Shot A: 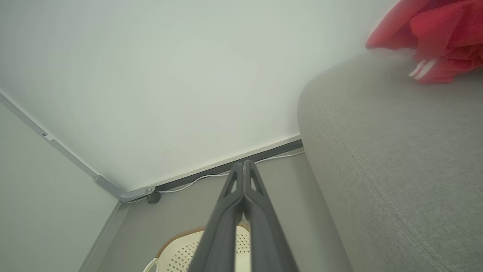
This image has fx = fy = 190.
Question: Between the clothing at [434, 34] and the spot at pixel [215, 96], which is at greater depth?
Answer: spot at pixel [215, 96]

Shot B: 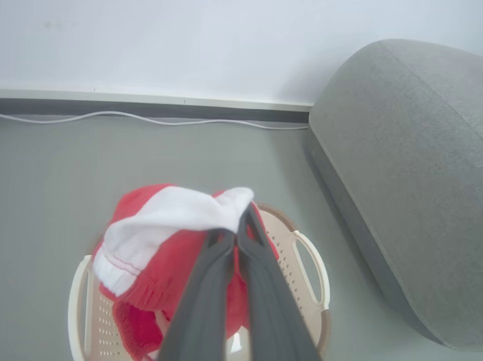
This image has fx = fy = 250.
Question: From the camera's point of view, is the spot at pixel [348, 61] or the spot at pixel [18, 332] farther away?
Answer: spot at pixel [348, 61]

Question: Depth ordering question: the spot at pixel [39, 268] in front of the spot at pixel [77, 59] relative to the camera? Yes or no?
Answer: yes

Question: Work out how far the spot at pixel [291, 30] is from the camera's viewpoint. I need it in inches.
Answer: 23.0

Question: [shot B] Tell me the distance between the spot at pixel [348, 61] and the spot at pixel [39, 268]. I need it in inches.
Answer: 28.4

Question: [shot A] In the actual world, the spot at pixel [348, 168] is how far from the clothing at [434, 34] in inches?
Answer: 7.1

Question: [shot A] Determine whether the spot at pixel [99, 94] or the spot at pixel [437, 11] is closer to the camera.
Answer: spot at pixel [437, 11]

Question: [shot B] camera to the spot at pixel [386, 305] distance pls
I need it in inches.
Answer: 20.0

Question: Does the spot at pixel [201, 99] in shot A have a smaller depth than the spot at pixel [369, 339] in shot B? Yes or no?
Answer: no

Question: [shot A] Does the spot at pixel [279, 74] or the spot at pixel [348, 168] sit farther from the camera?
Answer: spot at pixel [279, 74]

